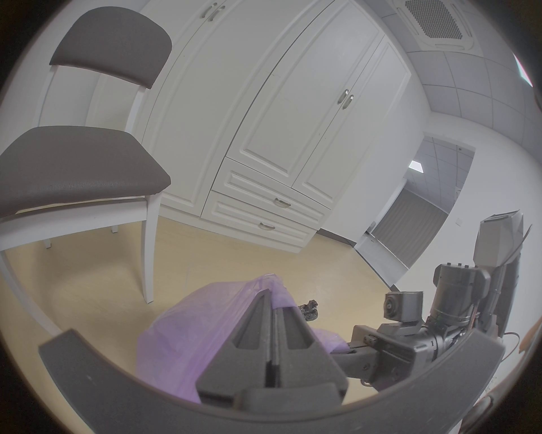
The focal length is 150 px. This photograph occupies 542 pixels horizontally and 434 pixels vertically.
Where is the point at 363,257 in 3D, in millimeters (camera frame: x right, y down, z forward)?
(1579, 673, 2183)

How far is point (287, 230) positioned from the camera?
100.2 cm

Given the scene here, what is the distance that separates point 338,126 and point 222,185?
2.352 feet

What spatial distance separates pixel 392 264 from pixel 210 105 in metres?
5.189

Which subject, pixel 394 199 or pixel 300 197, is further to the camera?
pixel 394 199

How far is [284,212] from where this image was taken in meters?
0.907

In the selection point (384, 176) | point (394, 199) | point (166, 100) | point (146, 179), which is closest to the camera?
point (146, 179)

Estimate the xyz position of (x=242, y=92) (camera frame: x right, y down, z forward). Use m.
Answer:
(-0.123, -0.546, 0.511)

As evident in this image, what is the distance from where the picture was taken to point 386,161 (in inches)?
62.75

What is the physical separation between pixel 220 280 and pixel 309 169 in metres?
0.745

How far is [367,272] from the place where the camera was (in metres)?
1.676

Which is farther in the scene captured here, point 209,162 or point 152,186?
point 209,162

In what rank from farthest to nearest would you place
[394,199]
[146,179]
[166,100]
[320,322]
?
[394,199] > [320,322] > [166,100] > [146,179]

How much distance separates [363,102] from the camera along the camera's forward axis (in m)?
0.639

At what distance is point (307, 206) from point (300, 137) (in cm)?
42.9

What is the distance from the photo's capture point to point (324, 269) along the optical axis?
1185 mm

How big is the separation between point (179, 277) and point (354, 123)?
1.201 metres

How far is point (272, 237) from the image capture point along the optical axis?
999mm

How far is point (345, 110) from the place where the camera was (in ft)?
2.141

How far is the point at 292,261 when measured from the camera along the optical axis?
3.442ft

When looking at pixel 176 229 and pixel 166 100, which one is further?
pixel 176 229

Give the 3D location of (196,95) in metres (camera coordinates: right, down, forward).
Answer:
(-0.313, -0.520, 0.465)

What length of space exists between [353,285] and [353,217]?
1.118 meters
